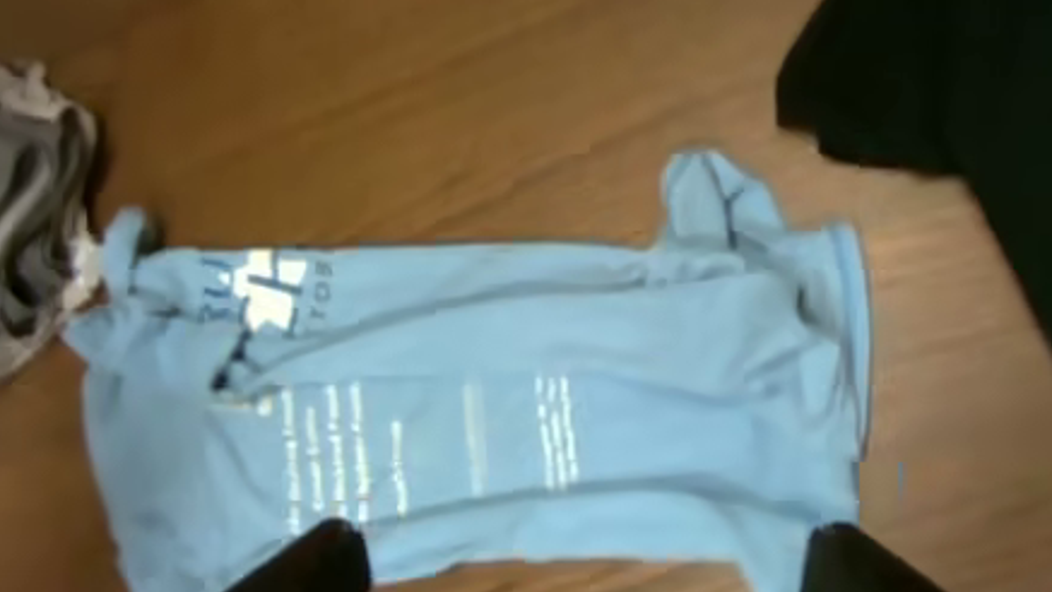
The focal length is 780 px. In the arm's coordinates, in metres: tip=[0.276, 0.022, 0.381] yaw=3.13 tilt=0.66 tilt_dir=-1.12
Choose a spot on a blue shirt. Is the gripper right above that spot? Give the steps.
Blue shirt: pixel (518, 424)
Where the gripper would land: (802, 432)
Offset right in the picture ≈ -0.184 m
Offset up in the picture ≈ 0.001 m
Picture right, in the arm's axes = (cos(yaw), sin(yaw)) = (cos(3.13), sin(3.13)) = (-1.000, 0.012)
Picture up, in the arm's axes = (-sin(yaw), cos(yaw)) = (-0.012, -1.000)
Move = offset right · picture right + offset up · picture up = -0.184 · (-1.000, 0.012) + 0.001 · (-0.012, -1.000) = (0.184, -0.003) m
Target = tip + move = (0.276, 0.022) + (0.184, -0.003) = (0.460, 0.019) m
Distance to move = √(0.184² + (-0.003)²) = 0.184 m
Lined up (within 0.02 m)? 0.184 ≥ 0.02, so no
